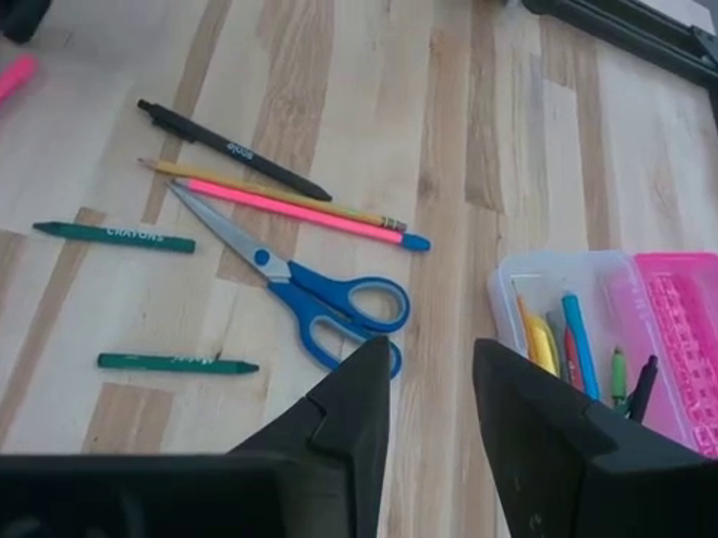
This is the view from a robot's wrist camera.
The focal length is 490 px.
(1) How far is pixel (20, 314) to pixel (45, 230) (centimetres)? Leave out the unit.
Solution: 5.0
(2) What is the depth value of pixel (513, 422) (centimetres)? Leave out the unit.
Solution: 7.9
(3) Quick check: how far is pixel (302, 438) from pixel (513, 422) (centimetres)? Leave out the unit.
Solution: 3.7
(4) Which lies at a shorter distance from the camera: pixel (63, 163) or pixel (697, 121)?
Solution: pixel (63, 163)
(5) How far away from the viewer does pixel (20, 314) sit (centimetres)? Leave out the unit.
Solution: 27.6
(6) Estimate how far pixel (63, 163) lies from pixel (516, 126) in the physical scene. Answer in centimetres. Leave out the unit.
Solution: 37.4
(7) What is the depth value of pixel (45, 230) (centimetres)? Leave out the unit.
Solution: 29.3
